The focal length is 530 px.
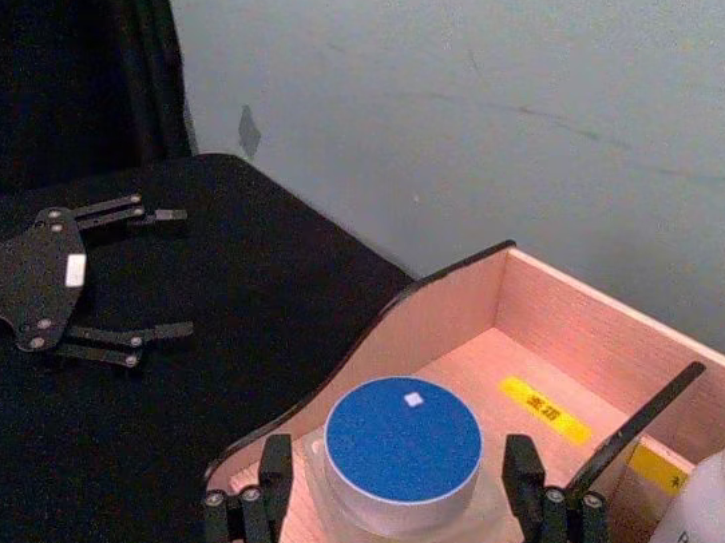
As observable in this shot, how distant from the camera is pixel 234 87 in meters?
0.714

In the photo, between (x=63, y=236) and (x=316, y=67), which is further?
(x=316, y=67)

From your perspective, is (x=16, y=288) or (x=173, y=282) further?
(x=173, y=282)

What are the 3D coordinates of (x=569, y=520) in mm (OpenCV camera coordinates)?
(53, 64, 132)

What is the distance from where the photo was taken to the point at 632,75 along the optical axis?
0.935 feet

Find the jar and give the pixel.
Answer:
(403, 438)

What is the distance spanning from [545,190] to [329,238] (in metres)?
0.266

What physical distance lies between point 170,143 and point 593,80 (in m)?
0.734

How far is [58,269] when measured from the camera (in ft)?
0.877

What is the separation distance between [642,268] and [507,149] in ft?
0.401

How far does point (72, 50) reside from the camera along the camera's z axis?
2.495 ft

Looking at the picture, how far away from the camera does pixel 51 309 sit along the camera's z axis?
0.254 m

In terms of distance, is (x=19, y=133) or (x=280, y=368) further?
(x=19, y=133)

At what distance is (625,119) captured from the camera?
29.6 centimetres

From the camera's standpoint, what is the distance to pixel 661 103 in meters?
0.277

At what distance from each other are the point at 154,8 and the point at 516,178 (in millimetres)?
658

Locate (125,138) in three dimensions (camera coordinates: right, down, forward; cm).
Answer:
(-37.9, -21.2, 85.0)

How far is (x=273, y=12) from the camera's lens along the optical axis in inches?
22.43
